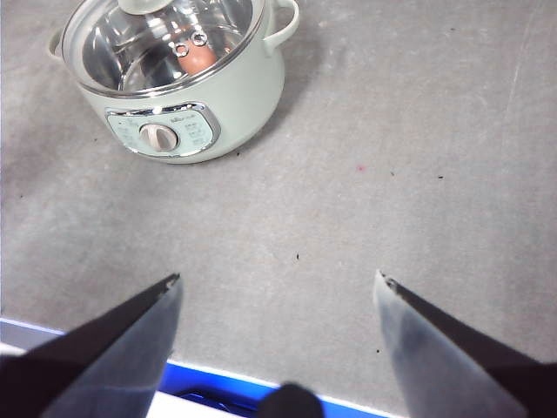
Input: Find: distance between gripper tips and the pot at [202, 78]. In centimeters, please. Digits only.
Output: 31.4
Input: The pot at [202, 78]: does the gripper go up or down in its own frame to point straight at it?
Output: up
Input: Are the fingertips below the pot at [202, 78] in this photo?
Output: yep
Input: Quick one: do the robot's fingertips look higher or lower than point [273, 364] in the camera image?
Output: higher
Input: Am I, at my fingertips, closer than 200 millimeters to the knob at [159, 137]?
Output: nope
